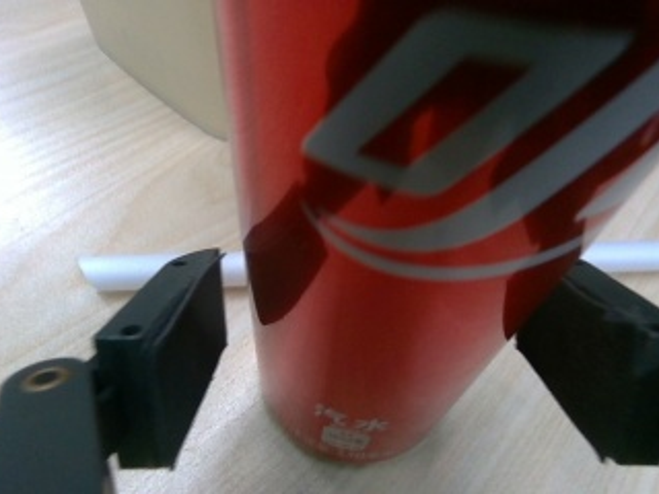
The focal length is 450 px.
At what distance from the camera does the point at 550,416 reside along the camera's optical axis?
135 mm

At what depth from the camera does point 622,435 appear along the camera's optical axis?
0.067m

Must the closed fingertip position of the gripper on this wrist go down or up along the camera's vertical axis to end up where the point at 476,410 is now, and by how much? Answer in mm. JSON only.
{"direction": "down", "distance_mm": 42}

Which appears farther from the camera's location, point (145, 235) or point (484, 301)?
point (145, 235)

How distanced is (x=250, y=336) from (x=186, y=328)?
0.071 meters

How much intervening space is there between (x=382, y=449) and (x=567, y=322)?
0.055 m

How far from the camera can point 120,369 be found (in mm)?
65

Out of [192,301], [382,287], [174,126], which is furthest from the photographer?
[174,126]

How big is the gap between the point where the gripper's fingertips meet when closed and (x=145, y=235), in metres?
0.097

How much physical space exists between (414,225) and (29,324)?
0.142 m

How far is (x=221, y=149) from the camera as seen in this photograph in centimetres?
19.8

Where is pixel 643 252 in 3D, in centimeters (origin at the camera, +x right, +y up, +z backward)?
(11.8, -0.2, -16.4)

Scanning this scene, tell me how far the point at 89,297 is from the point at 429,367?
122 mm

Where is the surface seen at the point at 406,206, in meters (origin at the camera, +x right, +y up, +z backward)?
(0.008, 0.004, -0.047)

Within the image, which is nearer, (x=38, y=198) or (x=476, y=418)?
(x=476, y=418)

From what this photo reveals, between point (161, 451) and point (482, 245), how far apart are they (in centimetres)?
5.7

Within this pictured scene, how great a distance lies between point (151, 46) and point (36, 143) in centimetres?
6.4

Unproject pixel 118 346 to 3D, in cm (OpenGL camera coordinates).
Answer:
(-3.0, -1.4, -6.4)

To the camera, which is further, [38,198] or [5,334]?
[38,198]

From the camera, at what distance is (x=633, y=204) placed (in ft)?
0.646

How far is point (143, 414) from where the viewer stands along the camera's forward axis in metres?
0.067

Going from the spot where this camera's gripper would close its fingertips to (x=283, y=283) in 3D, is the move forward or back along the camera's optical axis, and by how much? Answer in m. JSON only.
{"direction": "back", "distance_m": 0.044}

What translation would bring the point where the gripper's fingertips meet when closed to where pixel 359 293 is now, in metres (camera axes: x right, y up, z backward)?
(-0.008, 0.001, 0.053)

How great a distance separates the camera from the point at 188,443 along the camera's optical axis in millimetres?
124

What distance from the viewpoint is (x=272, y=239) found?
63 millimetres

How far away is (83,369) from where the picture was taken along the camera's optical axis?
0.063 metres

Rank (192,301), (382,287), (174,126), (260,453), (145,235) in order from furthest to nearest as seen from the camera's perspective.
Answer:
(174,126) → (145,235) → (260,453) → (192,301) → (382,287)
